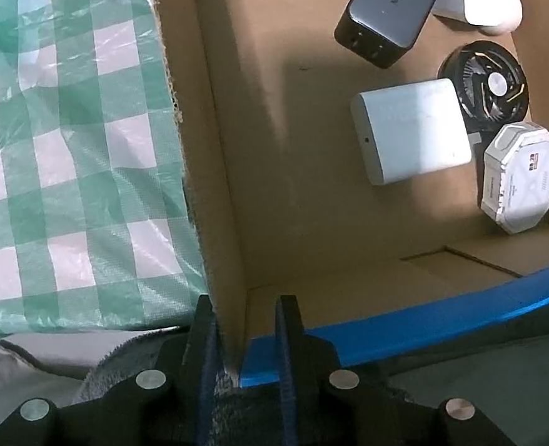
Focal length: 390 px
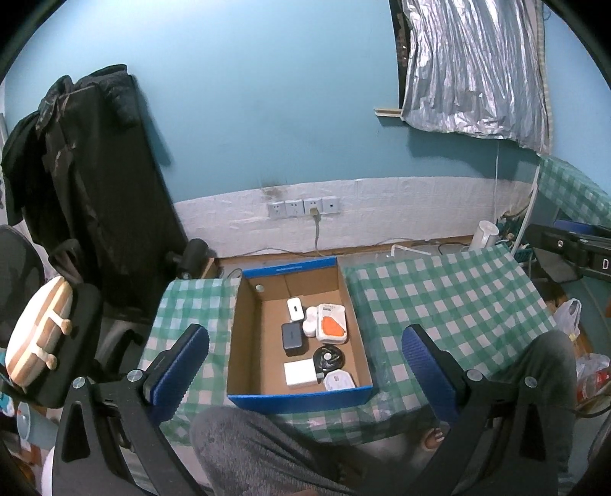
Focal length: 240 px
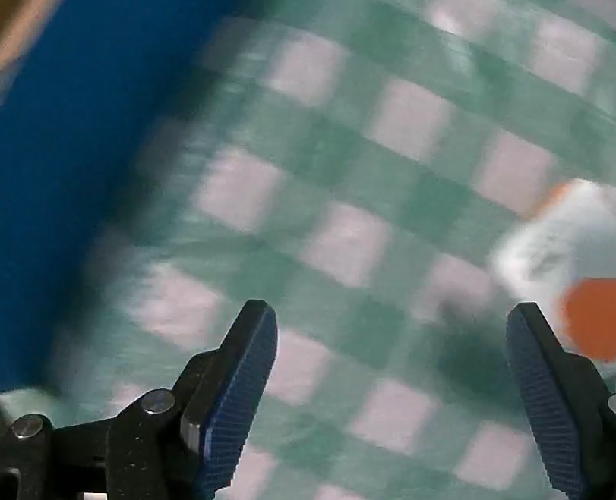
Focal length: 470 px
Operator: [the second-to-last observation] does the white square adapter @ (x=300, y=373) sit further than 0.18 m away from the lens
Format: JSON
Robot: {"answer": true}
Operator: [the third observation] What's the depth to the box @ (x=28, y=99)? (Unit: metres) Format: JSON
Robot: {"answer_m": 0.165}
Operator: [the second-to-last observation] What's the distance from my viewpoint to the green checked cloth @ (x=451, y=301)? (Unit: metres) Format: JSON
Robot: {"answer_m": 0.520}
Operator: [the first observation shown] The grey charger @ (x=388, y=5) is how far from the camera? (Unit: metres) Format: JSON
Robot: {"answer_m": 0.175}
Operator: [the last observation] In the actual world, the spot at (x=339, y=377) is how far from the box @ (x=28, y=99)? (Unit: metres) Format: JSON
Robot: {"answer_m": 0.193}
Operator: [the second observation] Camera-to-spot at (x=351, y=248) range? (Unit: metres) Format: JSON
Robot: {"answer_m": 1.241}
